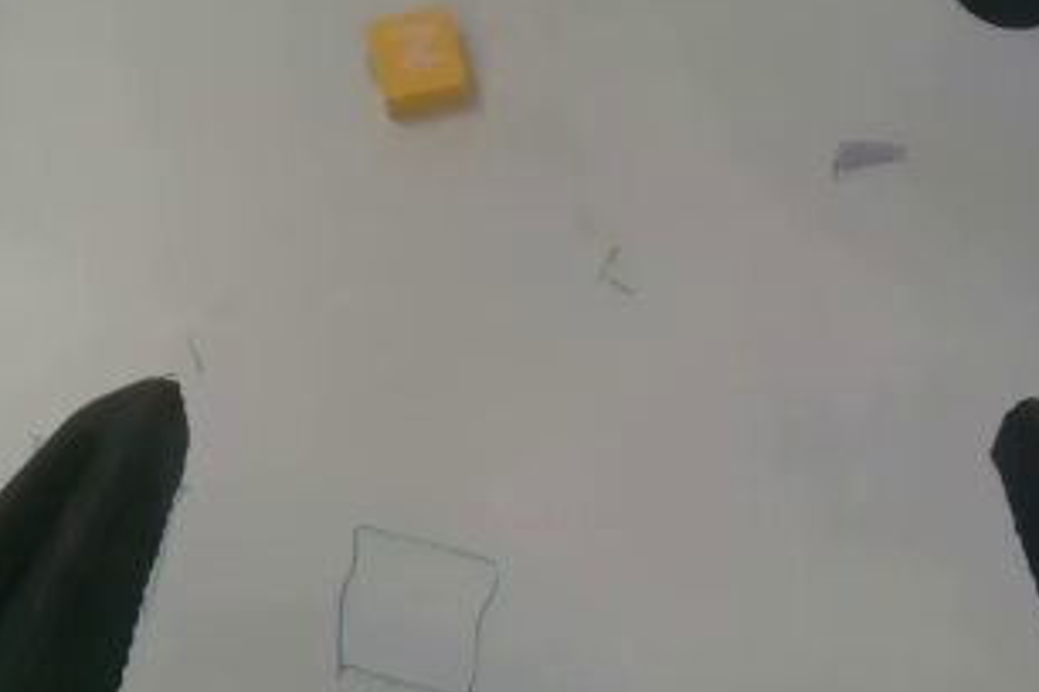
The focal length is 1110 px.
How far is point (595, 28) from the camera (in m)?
0.402
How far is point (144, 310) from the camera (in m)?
0.375
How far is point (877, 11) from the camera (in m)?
0.413
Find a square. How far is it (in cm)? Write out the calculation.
Location: (419, 591)
Opposite edges: (399, 684), (430, 544)
Size in pixels = √((430 - 399)² + (684 - 544)²) = 143 px
True size ≈ 4.8 cm
Distance from the camera = focal length · true size / size in pixels = 1110 · 4.8 / 143 = 37.3 cm
